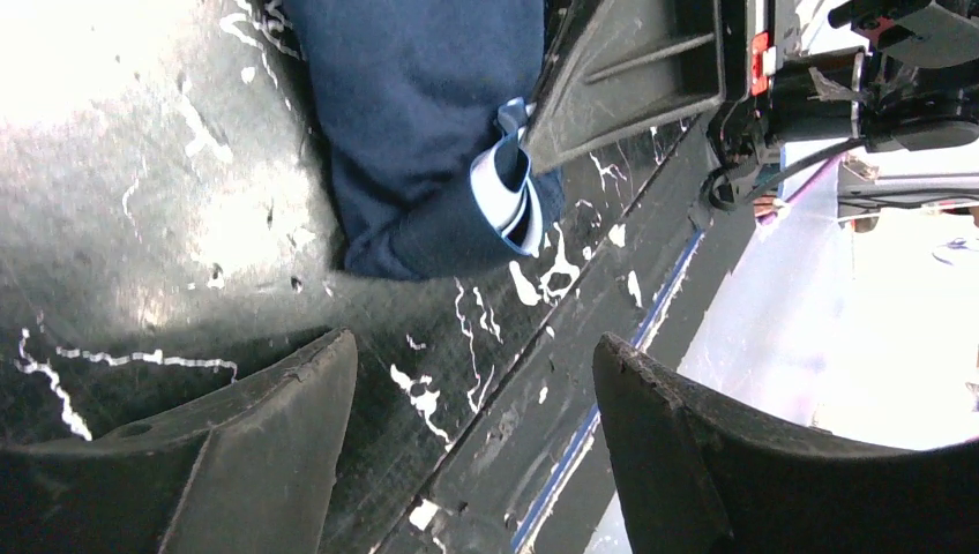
- Tell me how much farther the gripper must advance to line up with the cloth at (417, 115). I need it in centimetres.
- approximately 4.9 cm
- Left or right: which way must the jaws travel to line up with the cloth at (417, 115)?
- left
